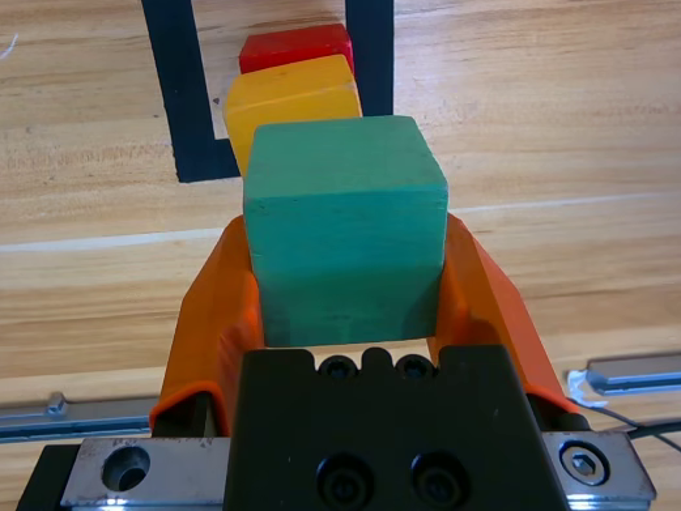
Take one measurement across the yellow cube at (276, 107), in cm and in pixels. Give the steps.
Real size ≈ 4.1 cm
Edges: (228, 132), (349, 70)
Apparent size = √((349 − 228)² + (132 − 70)²) = 136 px
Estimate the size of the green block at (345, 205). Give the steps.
Real size ≈ 5.3 cm
Edges: (340, 120), (355, 342)
Apparent size = √((355 − 340)² + (342 − 120)²) = 223 px
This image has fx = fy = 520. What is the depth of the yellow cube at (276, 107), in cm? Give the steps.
Distance = focal length × real size ÷ apparent size = 520 × 4.1 ÷ 136 = 15.7 cm
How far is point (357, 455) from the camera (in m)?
0.07
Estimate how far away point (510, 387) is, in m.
0.07
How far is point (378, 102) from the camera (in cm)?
23.1
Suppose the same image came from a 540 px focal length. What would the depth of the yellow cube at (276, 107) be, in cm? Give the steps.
Distance = focal length × real size ÷ apparent size = 540 × 4.1 ÷ 136 = 16.3 cm
